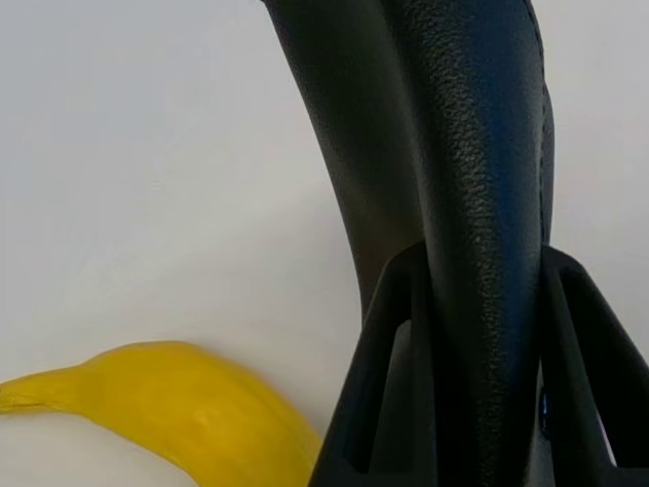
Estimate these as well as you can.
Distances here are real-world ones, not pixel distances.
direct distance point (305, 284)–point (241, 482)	7.3 cm.
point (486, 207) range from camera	9.2 cm.
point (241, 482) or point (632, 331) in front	Point (241, 482).
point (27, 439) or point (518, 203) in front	Point (518, 203).
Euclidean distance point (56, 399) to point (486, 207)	17.6 cm.
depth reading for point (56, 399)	22.1 cm.
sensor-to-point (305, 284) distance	24.1 cm.
